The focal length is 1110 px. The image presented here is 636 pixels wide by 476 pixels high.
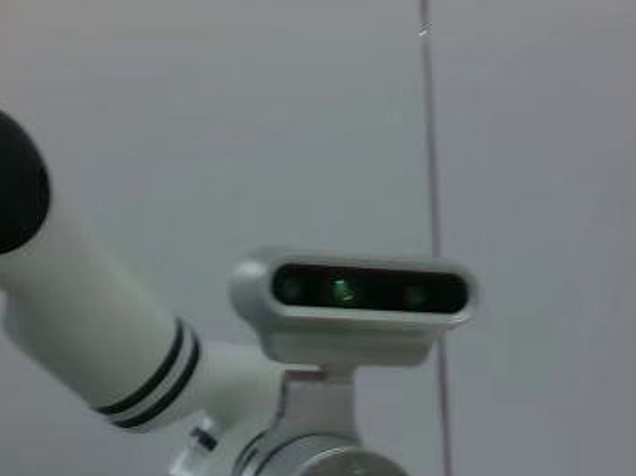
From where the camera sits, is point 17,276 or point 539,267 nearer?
point 17,276

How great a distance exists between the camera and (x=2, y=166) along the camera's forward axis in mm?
380

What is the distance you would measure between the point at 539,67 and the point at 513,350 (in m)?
0.21

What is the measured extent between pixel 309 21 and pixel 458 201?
0.17 meters

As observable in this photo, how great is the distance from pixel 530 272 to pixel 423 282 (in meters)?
0.43

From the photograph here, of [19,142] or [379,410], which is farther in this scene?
[379,410]

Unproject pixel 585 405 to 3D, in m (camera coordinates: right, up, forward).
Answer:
(0.197, -0.124, 0.817)

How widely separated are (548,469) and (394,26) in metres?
0.35

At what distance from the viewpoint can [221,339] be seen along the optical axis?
801mm

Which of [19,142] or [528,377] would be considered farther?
[528,377]

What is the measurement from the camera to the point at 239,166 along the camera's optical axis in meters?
0.81

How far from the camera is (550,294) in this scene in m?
0.82

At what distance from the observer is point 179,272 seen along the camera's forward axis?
80.4 cm

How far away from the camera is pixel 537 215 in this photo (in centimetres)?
82.7

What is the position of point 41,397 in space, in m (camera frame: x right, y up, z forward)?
(-0.195, -0.113, 0.785)

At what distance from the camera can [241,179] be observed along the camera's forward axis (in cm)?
81.3

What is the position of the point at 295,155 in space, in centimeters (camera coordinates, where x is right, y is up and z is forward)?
(-1.7, 6.1, 81.8)

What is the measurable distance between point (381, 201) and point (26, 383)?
11.24 inches

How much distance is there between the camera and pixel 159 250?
805 millimetres

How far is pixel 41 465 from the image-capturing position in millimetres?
777

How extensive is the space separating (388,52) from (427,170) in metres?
0.09
